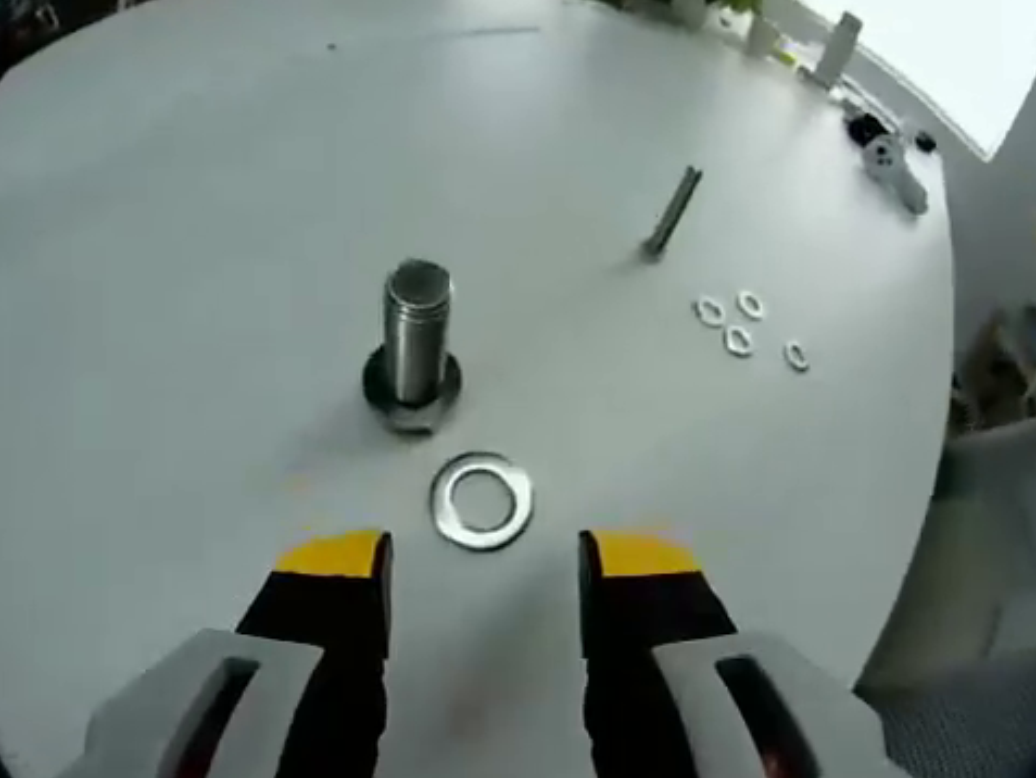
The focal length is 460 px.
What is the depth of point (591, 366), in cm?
19.3
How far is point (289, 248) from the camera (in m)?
0.208
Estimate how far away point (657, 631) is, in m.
0.060
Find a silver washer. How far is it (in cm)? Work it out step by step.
Location: (465, 463)
Endpoints: (431, 502), (531, 502)
Span in the image = 531 − 431 = 100 px
Physical span ≈ 3.5 cm
Distance = focal length × physical span ÷ span in the image = 460 × 3.5 ÷ 100 = 16.1 cm
